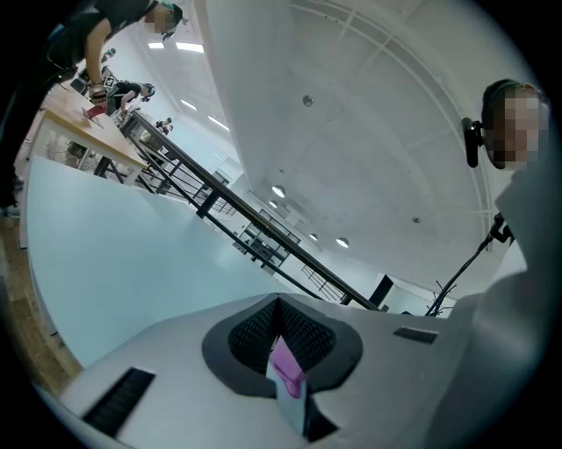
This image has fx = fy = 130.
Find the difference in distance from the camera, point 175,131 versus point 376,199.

~3.3 ft

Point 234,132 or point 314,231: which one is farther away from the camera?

point 314,231

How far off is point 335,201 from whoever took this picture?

~13.1 ft

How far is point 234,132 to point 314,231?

~18.6 ft

